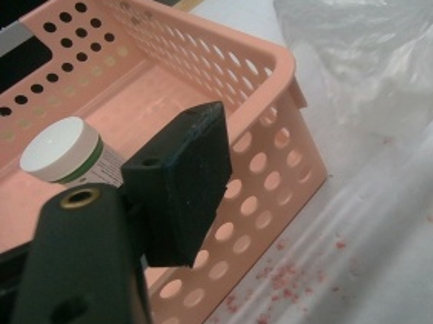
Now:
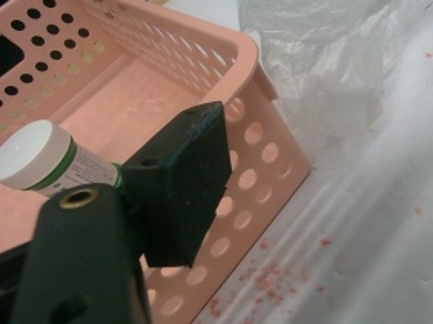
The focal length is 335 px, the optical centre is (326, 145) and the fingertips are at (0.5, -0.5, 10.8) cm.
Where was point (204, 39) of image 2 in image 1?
[238, 47]
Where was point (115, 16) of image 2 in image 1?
[141, 22]
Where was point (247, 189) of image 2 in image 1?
[271, 191]
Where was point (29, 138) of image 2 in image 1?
[62, 133]
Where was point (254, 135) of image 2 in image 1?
[281, 140]
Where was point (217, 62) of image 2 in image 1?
[249, 71]
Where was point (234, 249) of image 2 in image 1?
[253, 247]
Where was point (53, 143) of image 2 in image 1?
[84, 138]
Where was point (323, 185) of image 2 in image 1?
[339, 191]
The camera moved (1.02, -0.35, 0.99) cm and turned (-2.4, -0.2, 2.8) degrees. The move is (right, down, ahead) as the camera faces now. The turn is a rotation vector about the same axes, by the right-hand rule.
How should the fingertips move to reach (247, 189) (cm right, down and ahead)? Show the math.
In image 1: (271, 191)
Lens distortion: small
Without the rotation = (271, 191) rotated by (2.4, 0.2, -2.8) degrees = (274, 179)
Shift in x = 274 - 247 = 27 px
Pixels from centre = 274 - 326 = -52 px
Depth = (focal length * move right - pixels from centre * move ahead) / shift = (335 * 1.02 - (-52) * 0.99) / 27 = (341.7 - (-51.48)) / 27 = 393.18 / 27 = 14.6 cm
Right of the camera = (x - centre x) * depth / focal length = (247 - 326) * 14.6 / 335 = -3.4 cm
Down from the camera = (y - centre y) * depth / focal length = (189 - 145) * 14.6 / 335 = 1.9 cm
Offset = (right, down, depth) - fingertips = (-3.4, 1.9, 14.6) - (0.5, -0.5, 10.8) = (-3.9, 2.4, 3.8) cm
Between the fingers? no
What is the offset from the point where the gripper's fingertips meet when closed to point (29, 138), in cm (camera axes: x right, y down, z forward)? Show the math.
In image 1: (62, 133)
Lens distortion: small
Without the rotation = (62, 133) rotated by (2.4, 0.2, -2.8) degrees = (63, 132)
Shift in x = 63 - 29 = 34 px
Pixels from centre = 63 - 326 = -263 px
Depth = (focal length * move right - pixels from centre * move ahead) / shift = (335 * 1.02 - (-263) * 0.99) / 34 = (341.7 - (-260.37)) / 34 = 602.07 / 34 = 17.7 cm
Right of the camera ~ -15.9 cm
Down from the camera ~ -0.3 cm
Offset = (right, down, depth) - fingertips = (-15.9, -0.3, 17.7) - (0.5, -0.5, 10.8) = (-16.4, 0.2, 6.9) cm
Between the fingers? no
